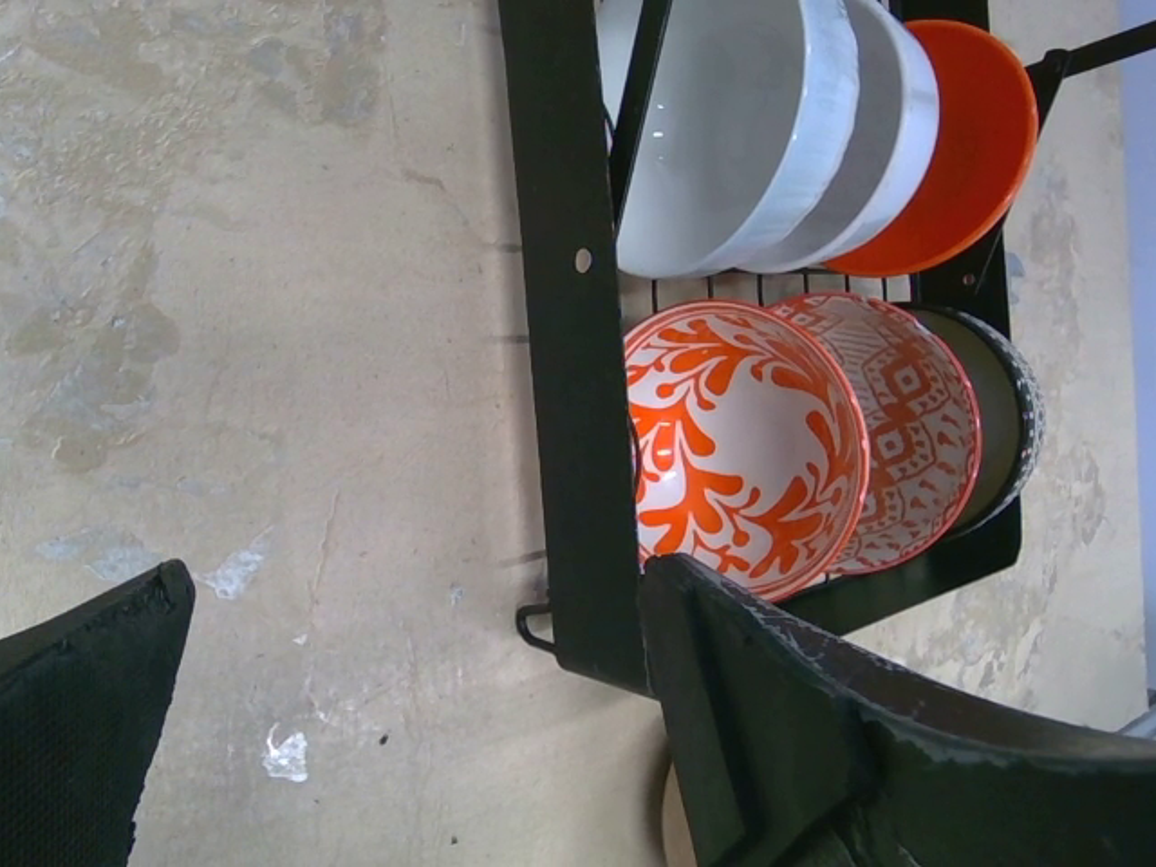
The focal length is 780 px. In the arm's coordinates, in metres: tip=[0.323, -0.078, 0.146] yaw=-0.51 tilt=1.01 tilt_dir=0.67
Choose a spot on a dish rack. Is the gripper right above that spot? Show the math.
Dish rack: at (589, 302)
Going straight down, the gripper lands at: (240, 536)
Gap right in the image: about 0.099 m
Gap up in the image: about 0.079 m
Image right, in the arm's axes = (cos(yaw), sin(yaw)) = (cos(-0.51), sin(-0.51)) = (0.873, -0.488)
Image up, in the arm's axes = (-sin(yaw), cos(yaw)) = (0.488, 0.873)
Move = gap right * image right + gap up * image up = 0.099 * (0.873, -0.488) + 0.079 * (0.488, 0.873) = (0.125, 0.021) m
Goal = tip + move = (0.323, -0.078) + (0.125, 0.021) = (0.448, -0.057) m
Distance to move = sqrt(0.125^2 + 0.021^2) = 0.127 m
Lined up (within 0.02 m)? 0.127 >= 0.02, so no
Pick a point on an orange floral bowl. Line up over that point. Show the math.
Orange floral bowl: at (907, 378)
Going straight down, the gripper lands at: (240, 536)
Gap right in the image: about 0.249 m
Gap up in the image: about 0.063 m
Image right, in the arm's axes = (cos(yaw), sin(yaw)) = (cos(-0.51), sin(-0.51)) = (0.873, -0.488)
Image up, in the arm's axes = (-sin(yaw), cos(yaw)) = (0.488, 0.873)
Move = gap right * image right + gap up * image up = 0.249 * (0.873, -0.488) + 0.063 * (0.488, 0.873) = (0.248, -0.067) m
Goal = tip + move = (0.323, -0.078) + (0.248, -0.067) = (0.571, -0.145) m
Distance to move = sqrt(0.248^2 + (-0.067)^2) = 0.257 m
Lined up before the move (within 0.02 m)? 0.257 >= 0.02, so no
